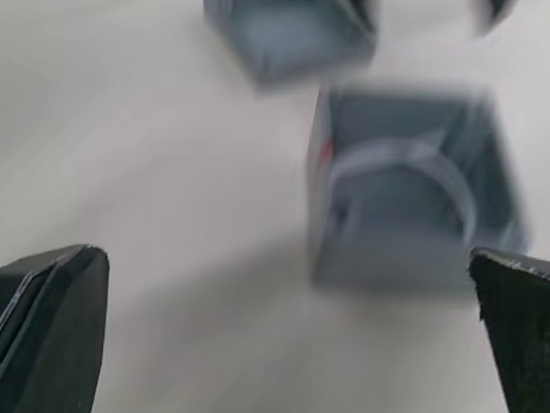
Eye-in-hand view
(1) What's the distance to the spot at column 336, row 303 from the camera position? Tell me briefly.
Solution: Estimated at 19.9 cm.
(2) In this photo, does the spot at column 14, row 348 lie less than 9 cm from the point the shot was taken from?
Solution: yes
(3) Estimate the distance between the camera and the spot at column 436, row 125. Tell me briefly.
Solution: Roughly 21.6 cm.
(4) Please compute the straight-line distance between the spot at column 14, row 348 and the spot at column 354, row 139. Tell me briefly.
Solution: Somewhere around 17.2 cm.
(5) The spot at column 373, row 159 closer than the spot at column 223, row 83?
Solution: yes
